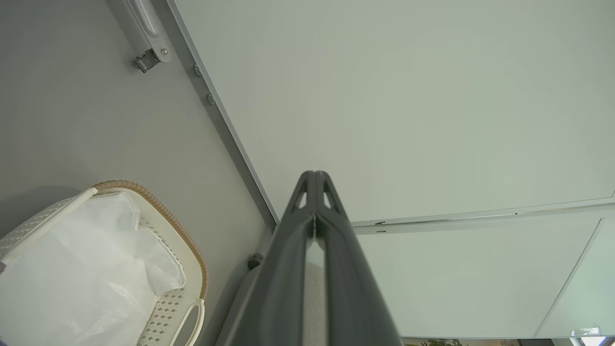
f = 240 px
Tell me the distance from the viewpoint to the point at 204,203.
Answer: 27.6in.
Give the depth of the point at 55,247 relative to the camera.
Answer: 12.4in.
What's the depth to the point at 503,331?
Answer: 48.5in.
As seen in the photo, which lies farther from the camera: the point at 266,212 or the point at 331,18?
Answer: The point at 266,212.
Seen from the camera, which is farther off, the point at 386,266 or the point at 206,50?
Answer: The point at 386,266.
